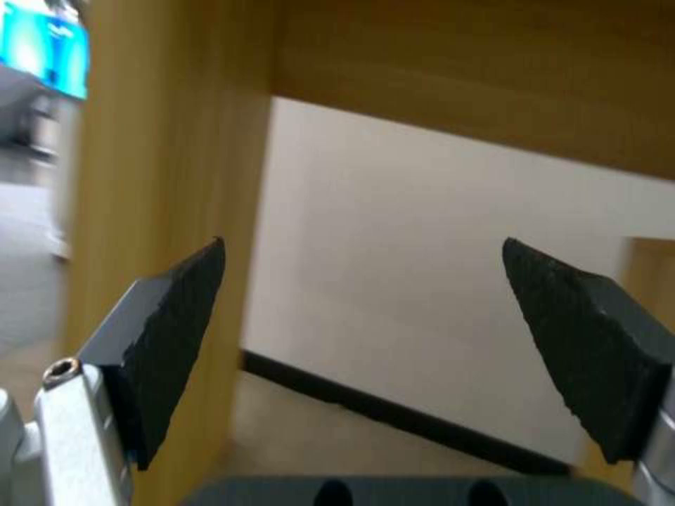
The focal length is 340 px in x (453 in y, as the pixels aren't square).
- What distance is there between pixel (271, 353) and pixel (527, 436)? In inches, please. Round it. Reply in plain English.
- Just about 26 inches.
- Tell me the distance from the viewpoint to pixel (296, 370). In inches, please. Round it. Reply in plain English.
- Somewhere near 36 inches.
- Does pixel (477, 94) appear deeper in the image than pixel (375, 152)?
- Nope
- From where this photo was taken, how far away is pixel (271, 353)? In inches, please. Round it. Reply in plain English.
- The camera is 37 inches from pixel (271, 353).
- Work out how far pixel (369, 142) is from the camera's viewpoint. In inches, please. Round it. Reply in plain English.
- I'd say 33 inches.
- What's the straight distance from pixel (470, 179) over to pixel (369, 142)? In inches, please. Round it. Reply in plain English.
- Just about 10 inches.
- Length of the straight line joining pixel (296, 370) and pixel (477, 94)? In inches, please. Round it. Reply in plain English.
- About 26 inches.
